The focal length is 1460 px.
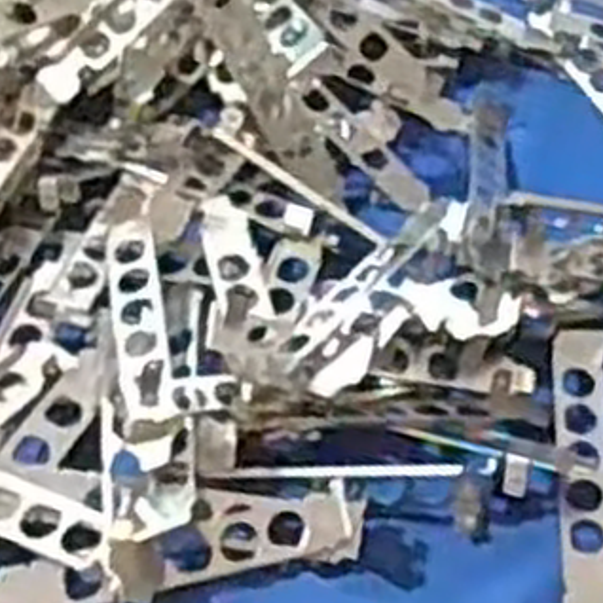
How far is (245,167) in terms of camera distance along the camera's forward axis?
1.979 ft

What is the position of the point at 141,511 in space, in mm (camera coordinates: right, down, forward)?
(-51, 67, 484)

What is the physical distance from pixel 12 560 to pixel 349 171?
21.2 centimetres

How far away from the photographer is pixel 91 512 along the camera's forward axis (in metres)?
0.487

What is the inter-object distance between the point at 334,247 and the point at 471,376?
7.8 centimetres

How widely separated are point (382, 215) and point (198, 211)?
7.8 cm

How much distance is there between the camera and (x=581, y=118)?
641mm

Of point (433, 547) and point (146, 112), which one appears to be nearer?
point (433, 547)

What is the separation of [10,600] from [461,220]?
0.216 m

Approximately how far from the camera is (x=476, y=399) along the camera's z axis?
531mm

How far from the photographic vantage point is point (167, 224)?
0.574 meters

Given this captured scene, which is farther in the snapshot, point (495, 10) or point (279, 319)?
point (495, 10)

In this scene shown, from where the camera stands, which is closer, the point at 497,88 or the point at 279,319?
the point at 279,319

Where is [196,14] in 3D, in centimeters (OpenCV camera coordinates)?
(-4.5, -12.2, 61.6)

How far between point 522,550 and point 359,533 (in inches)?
2.15

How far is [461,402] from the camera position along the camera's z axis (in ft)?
1.732

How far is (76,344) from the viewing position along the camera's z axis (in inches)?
21.47

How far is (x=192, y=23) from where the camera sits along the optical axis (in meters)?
0.618

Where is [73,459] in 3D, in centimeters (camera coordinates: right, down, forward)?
(-7.6, 5.3, 50.7)

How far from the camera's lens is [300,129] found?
23.81 inches

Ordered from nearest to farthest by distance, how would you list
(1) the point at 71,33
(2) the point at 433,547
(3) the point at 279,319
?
(2) the point at 433,547
(3) the point at 279,319
(1) the point at 71,33

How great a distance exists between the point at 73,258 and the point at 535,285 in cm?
17.9

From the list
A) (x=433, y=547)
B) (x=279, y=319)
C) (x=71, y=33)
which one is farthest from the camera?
(x=71, y=33)
